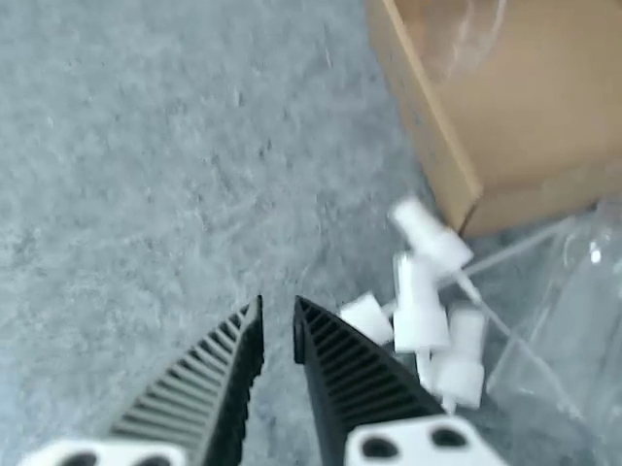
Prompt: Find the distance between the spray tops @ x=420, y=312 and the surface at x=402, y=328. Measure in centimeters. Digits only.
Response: 1.2

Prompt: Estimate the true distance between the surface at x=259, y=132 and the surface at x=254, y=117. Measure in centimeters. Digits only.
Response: 1.2

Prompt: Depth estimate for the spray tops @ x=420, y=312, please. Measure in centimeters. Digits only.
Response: 21.4

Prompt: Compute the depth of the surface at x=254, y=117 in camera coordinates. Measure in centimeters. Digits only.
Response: 28.3

